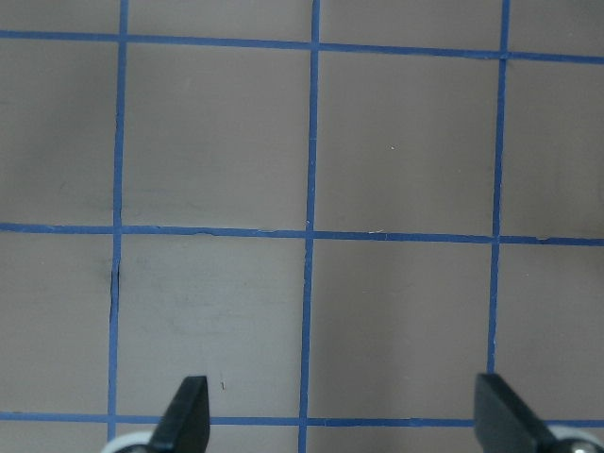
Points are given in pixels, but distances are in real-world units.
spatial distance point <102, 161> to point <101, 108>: 7 cm.
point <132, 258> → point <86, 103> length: 20 cm.
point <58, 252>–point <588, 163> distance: 69 cm.
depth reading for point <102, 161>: 54 cm.
